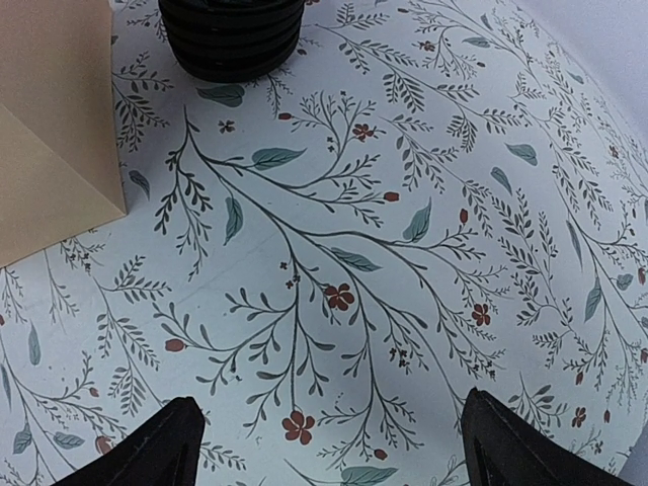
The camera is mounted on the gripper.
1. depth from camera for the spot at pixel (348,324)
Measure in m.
~0.183 m
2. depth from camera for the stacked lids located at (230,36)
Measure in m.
~0.156 m
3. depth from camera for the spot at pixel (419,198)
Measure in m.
~0.209 m
